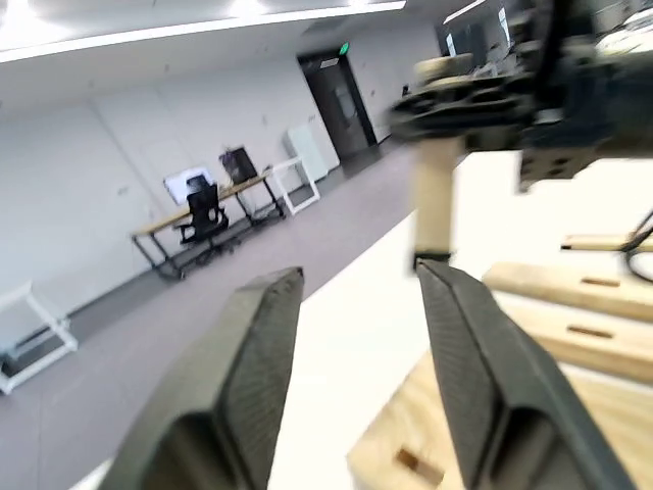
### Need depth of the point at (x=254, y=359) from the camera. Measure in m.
Roughly 0.063 meters.

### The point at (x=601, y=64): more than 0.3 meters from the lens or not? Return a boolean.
False

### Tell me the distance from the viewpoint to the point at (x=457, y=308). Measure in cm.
Roughly 6.9 centimeters.

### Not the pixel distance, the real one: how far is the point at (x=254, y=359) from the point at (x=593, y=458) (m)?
Roughly 0.057 meters.

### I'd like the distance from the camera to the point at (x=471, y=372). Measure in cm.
Roughly 6.2 centimeters.

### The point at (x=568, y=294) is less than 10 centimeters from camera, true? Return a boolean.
False

